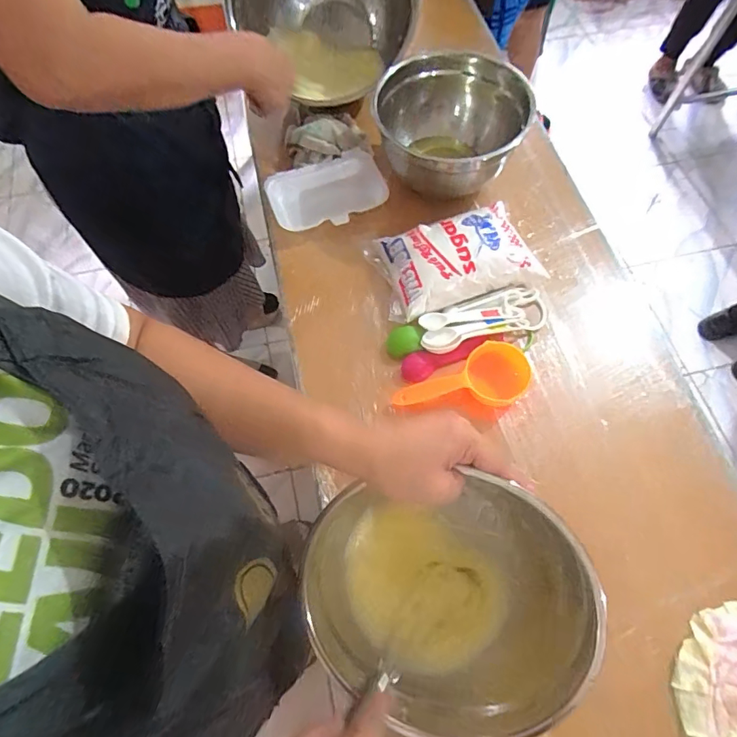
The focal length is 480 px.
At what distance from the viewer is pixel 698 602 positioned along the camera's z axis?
0.484m

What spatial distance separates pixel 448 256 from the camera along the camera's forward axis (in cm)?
60.5

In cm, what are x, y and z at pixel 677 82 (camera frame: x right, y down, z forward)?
(108.8, -101.0, 168.0)

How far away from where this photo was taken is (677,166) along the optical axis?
1.672 metres

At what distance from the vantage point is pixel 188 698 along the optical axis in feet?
1.105

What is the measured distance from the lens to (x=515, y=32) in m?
1.495

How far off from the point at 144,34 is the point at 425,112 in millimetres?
401

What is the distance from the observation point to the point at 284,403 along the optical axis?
1.162ft

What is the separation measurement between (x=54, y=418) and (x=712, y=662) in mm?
588

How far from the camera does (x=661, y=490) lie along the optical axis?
53.4 cm

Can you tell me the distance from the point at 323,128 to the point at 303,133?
0.031 meters

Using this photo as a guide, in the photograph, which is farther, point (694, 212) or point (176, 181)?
point (694, 212)

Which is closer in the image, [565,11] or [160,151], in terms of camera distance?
[160,151]

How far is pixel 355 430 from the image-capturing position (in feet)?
1.107

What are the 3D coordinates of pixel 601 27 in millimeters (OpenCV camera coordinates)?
(910, -1336, 1864)

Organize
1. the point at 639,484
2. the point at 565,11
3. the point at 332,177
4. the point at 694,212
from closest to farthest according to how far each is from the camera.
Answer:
the point at 639,484 → the point at 332,177 → the point at 694,212 → the point at 565,11

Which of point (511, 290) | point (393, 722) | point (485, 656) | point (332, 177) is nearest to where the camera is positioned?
point (393, 722)

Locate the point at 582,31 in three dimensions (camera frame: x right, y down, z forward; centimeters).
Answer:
(86.5, -136.0, 192.3)

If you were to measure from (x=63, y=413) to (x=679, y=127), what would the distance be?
2124mm

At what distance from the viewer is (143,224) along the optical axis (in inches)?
27.44

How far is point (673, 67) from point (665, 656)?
81.64 inches

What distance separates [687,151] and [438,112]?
150.3 cm

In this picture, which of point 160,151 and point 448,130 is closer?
point 160,151
